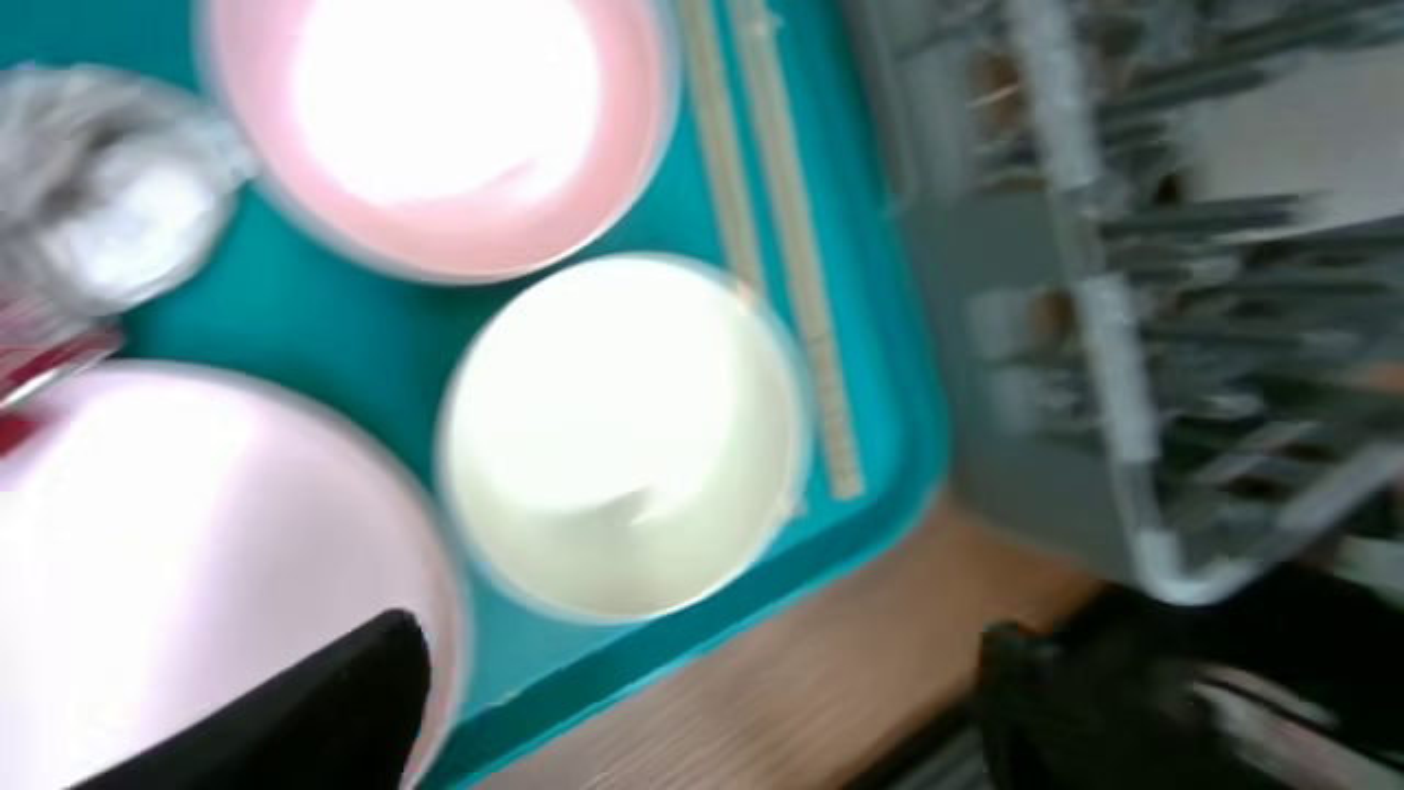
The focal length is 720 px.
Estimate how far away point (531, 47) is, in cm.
24.2
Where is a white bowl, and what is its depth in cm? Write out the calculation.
Location: (626, 426)
Edges: (468, 534), (786, 339)
Span in pixels = sqrt((786 - 468)**2 + (534 - 339)**2) = 373 px
Actual span ~ 12.1 cm
Depth = focal length * actual span / span in pixels = 720 * 12.1 / 373 = 23.4 cm
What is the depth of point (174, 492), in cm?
22.5
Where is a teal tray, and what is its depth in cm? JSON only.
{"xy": [290, 317], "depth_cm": 23.5}
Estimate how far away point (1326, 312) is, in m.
0.363
